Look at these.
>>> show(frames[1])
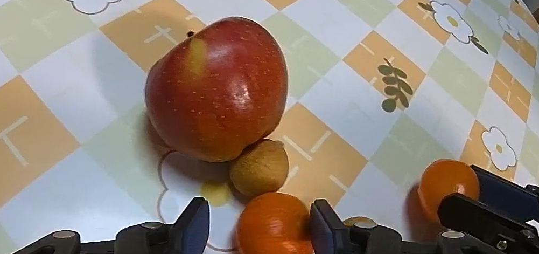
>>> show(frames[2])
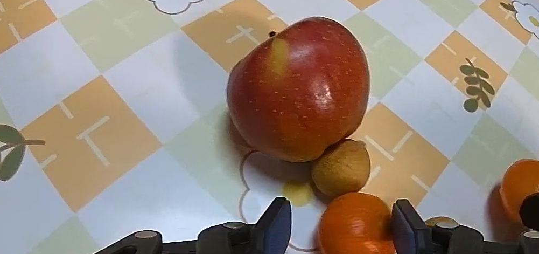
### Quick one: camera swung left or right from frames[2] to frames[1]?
right

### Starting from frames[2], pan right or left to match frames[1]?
right

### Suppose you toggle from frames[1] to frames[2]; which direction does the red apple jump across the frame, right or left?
right

